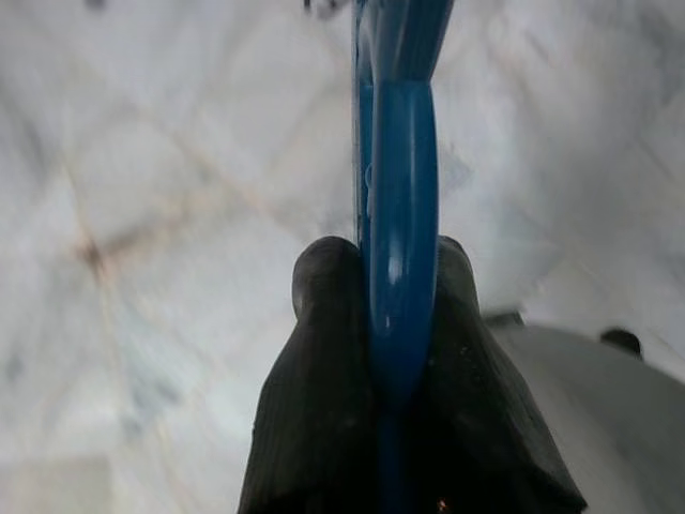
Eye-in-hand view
please estimate depth for the point at [268, 184]
1) 42.7 inches
2) 25.6 inches
2
So how far away from us is the point at [182, 134] in this picture?
1) 25.8 inches
2) 38.5 inches
1
What is the depth value of the point at [311, 147]?
1) 35.9 inches
2) 50.6 inches
3) 25.4 inches
4) 18.0 inches
3
Is distance camera to the point at [36, 260] smaller than 60 inches?
1) Yes
2) No
1
Compute the depth of the point at [61, 293] in camera coordinates.
1) 7.0 inches
2) 51.0 inches
3) 26.3 inches
4) 13.6 inches
3
What's the distance from my viewpoint to the point at [219, 118]?
1) 39.5 inches
2) 25.6 inches
2
